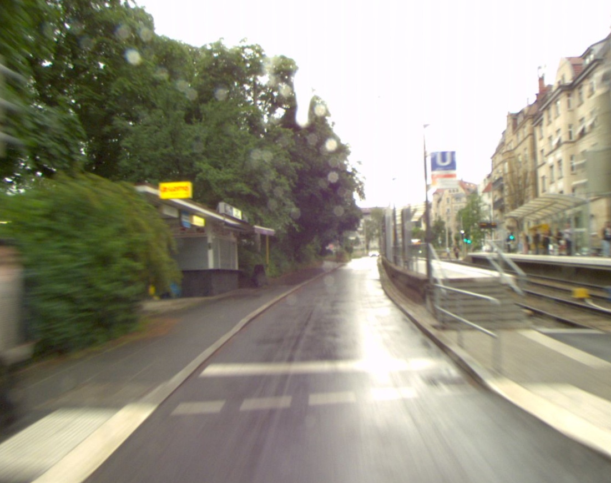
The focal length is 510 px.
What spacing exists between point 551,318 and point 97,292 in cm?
1139

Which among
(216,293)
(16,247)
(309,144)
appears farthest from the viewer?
(309,144)

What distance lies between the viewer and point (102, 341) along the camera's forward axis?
8982 mm

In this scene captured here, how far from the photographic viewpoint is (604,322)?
39.4 ft

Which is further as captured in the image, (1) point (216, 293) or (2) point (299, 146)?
(2) point (299, 146)

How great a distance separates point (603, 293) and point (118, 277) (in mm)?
17739

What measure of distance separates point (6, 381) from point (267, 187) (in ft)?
62.6

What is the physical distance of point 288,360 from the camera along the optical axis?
8088mm

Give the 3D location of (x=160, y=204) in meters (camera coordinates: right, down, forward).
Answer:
(-3.97, -1.00, 14.10)

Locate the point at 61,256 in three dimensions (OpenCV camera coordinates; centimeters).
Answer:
(-468, 29, 994)

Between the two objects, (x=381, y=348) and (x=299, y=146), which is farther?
(x=299, y=146)

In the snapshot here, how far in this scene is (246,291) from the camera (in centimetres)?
2194

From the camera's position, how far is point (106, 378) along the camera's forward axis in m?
6.91

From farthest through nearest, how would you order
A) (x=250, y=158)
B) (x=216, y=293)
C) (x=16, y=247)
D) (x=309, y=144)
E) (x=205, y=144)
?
(x=309, y=144) > (x=205, y=144) > (x=250, y=158) > (x=216, y=293) > (x=16, y=247)

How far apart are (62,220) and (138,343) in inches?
106

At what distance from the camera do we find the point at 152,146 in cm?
2394

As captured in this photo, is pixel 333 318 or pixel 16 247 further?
pixel 333 318

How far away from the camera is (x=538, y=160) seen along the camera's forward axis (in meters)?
66.4

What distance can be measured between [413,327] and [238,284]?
12184 millimetres

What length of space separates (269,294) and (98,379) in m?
12.7

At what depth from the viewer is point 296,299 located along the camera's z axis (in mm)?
18642

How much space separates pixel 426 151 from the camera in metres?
13.1

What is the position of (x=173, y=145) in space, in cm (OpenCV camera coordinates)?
(-632, -459, 2490)
